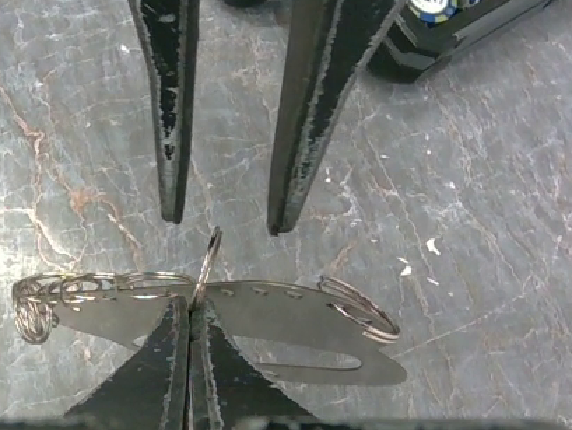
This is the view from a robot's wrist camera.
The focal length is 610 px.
The camera is separated from pixel [396, 142] by 40.8cm.
The camera is separated from pixel [509, 100] by 44.9cm.
The camera is separated from pixel [171, 98] by 11.7cm.
The camera is separated from pixel [472, 329] by 37.6cm.
The camera is separated from pixel [427, 46] by 37.2cm.
The camera is separated from pixel [420, 56] by 37.8cm.
